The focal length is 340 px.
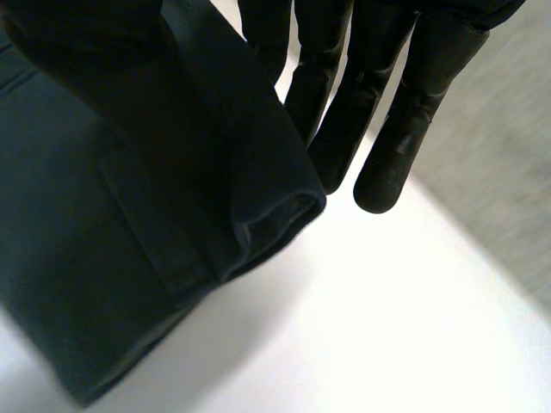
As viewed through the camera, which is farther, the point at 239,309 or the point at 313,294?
the point at 313,294

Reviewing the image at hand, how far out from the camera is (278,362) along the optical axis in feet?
0.74

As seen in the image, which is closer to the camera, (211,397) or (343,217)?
(211,397)

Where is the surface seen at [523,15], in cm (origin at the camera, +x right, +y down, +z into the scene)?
(38.0, -28.7, 51.1)

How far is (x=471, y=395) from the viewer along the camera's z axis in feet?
1.08

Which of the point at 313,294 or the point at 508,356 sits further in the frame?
the point at 508,356

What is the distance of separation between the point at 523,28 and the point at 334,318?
54.5 centimetres

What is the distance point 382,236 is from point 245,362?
0.27 m

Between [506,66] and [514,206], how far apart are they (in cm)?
23.0

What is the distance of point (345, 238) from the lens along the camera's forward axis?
1.203ft

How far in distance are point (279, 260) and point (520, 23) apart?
0.55 meters

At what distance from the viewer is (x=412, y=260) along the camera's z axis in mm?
429

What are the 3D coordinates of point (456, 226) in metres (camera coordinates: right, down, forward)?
(0.337, 0.042, 0.617)

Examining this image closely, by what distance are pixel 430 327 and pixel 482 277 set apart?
24.1 cm

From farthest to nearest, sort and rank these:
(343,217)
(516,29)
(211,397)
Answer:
(516,29) → (343,217) → (211,397)

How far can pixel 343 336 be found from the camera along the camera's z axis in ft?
0.90

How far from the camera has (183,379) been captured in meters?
0.18

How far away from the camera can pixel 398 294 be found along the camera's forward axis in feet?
1.18

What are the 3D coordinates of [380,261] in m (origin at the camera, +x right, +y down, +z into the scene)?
(0.120, 0.065, 0.379)

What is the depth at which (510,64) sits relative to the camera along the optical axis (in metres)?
0.53

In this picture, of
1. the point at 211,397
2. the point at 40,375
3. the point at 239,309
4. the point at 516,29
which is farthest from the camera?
the point at 516,29

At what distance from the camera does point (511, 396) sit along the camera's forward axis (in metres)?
0.37

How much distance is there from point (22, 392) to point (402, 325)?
0.30 meters
